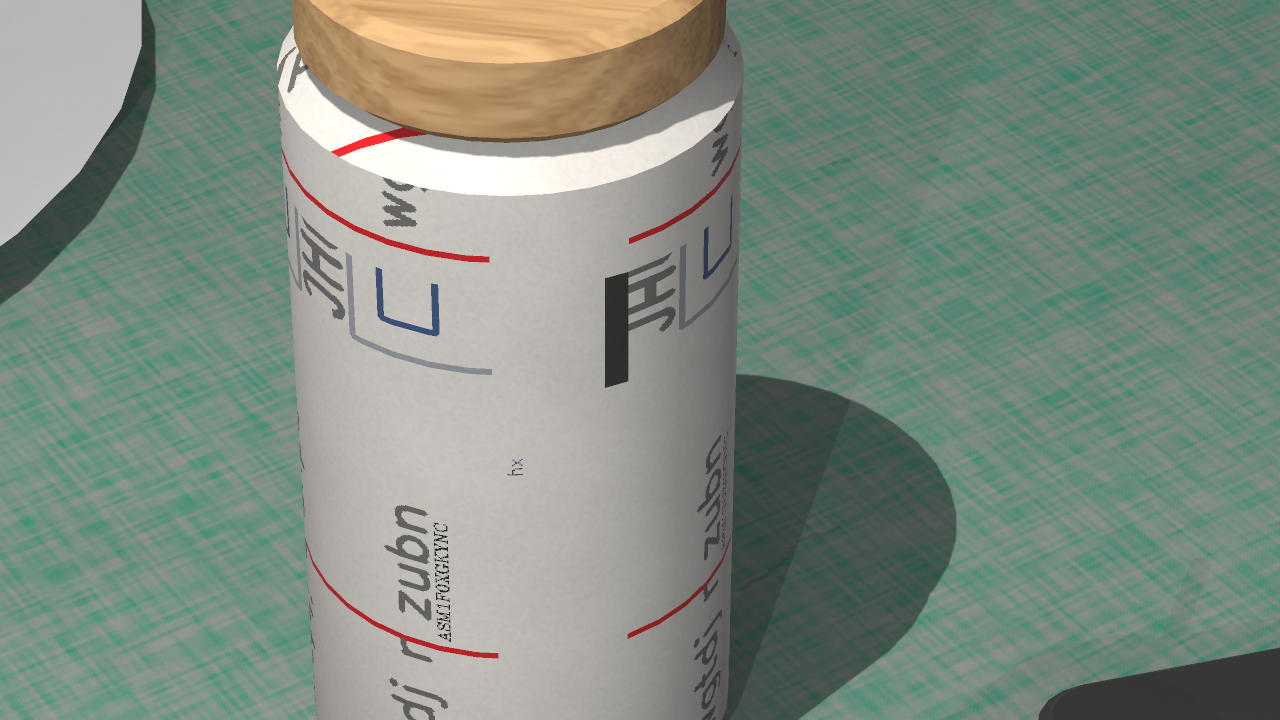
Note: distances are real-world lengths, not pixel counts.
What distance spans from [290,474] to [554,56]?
0.537ft

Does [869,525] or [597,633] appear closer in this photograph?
[597,633]

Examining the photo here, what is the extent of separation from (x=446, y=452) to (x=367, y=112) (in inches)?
1.91

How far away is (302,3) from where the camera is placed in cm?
49.6

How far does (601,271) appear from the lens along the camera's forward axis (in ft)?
1.643

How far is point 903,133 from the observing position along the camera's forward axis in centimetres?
70.9

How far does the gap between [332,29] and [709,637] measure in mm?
115

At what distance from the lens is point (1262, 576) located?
0.610 meters

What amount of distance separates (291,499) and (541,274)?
0.137 metres

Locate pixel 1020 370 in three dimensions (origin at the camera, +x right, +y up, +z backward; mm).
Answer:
(63, -2, -652)

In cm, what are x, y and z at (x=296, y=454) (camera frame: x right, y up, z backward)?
(-5.5, -1.5, -63.4)

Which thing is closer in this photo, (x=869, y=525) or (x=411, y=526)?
(x=411, y=526)

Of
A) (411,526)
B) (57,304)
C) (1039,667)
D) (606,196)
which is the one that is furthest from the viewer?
(57,304)

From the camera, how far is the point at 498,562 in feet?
1.727

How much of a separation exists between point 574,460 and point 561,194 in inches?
1.68

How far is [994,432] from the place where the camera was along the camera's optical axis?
639mm

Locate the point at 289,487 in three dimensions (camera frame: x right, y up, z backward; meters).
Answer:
(-0.056, -0.020, -0.627)

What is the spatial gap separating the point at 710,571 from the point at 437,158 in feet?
0.284

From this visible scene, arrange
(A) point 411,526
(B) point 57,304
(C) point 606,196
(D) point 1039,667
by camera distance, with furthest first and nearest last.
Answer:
(B) point 57,304, (D) point 1039,667, (A) point 411,526, (C) point 606,196

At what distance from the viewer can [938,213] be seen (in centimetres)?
68.9

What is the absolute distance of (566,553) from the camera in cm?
52.7

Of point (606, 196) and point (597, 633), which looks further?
point (597, 633)

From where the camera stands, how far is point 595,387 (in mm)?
511
